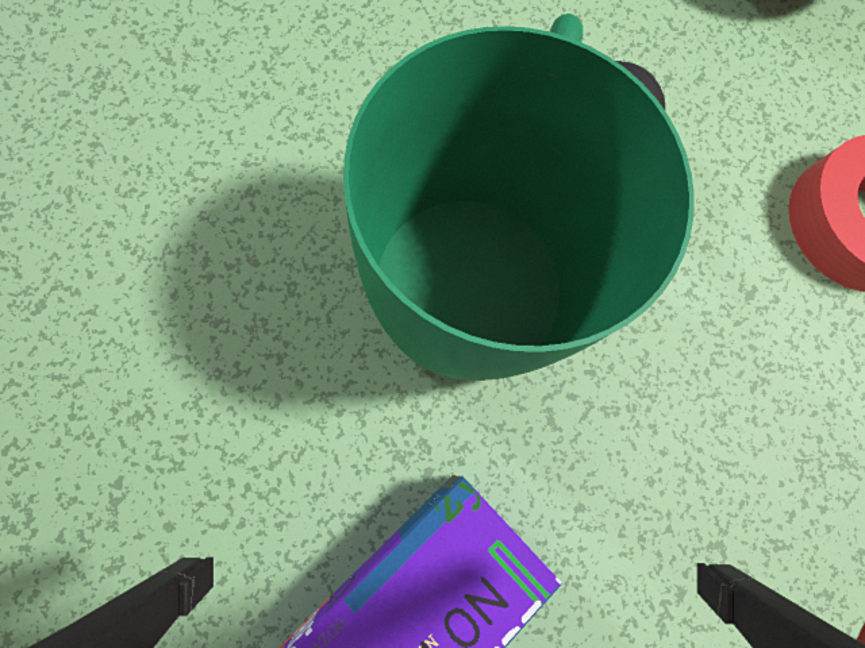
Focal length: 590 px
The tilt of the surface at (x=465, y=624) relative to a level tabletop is 0°.
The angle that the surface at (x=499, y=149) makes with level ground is 84°.
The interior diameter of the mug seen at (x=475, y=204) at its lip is 3.4 inches.
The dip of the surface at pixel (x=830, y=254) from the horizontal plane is 90°.
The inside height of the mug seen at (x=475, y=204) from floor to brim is 3.4 inches.
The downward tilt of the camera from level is 75°.
